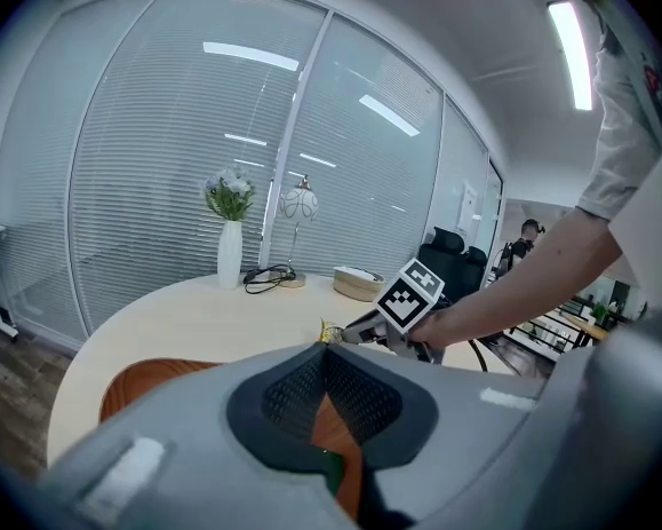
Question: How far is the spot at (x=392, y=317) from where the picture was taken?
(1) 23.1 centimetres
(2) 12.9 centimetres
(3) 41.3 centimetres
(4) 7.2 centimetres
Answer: 1

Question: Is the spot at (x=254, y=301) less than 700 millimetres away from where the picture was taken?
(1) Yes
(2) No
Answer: 1

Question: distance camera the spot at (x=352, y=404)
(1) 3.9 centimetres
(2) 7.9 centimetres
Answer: 2

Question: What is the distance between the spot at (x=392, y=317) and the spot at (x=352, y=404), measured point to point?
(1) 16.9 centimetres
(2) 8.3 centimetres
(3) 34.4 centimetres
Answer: 1

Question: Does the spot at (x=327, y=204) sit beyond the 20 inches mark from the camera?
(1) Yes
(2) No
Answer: 1

